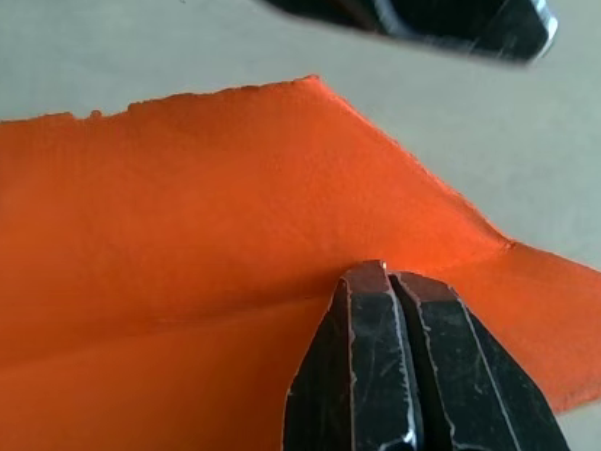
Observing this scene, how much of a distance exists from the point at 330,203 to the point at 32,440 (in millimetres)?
63

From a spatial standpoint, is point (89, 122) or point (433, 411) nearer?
point (433, 411)

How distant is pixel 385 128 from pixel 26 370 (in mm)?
85

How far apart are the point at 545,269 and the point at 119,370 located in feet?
0.258

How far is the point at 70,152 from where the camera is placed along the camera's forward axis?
4.47 inches

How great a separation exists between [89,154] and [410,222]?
64mm

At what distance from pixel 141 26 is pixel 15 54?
0.029m

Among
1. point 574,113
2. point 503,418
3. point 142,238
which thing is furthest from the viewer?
point 574,113

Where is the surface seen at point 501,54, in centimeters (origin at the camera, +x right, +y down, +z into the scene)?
(2.4, -2.0, 6.5)

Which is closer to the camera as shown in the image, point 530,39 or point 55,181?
point 530,39

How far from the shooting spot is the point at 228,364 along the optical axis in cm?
9.9

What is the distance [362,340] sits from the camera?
0.069 meters

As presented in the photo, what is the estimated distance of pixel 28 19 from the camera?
0.146 metres

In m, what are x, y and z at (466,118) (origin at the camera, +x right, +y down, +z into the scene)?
(0.040, -0.026, 0.134)

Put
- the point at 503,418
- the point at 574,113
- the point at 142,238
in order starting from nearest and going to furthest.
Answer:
the point at 503,418 → the point at 142,238 → the point at 574,113

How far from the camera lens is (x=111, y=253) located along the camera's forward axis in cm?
10.2

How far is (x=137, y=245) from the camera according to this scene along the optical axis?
10.2 centimetres

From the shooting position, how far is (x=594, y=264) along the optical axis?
0.113 m

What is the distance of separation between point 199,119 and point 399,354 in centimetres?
7.3

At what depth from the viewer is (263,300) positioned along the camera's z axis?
10.4 cm

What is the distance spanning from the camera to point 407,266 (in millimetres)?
108

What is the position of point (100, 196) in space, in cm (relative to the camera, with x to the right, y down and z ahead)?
(-3.6, -0.5, 10.7)

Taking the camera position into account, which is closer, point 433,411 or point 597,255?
point 433,411
